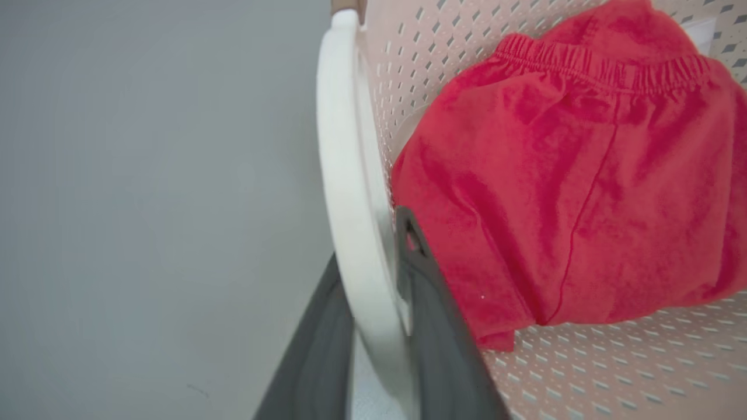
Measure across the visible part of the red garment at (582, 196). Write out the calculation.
Real span ~ 16.0 cm
Edge pixels: (544, 36), (612, 322)
Span in the image = sqrt((612 - 544)**2 + (322 - 36)**2) = 294 px
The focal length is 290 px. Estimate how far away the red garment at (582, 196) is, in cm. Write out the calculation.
Depth = focal length * real span / span in the image = 290 * 16.0 / 294 = 15.8 cm
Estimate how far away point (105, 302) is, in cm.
32.2
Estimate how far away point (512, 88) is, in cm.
15.1
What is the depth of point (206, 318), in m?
0.280
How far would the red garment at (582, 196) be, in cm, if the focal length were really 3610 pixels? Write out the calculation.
Depth = focal length * real span / span in the image = 3610 * 16.0 / 294 = 196.5 cm
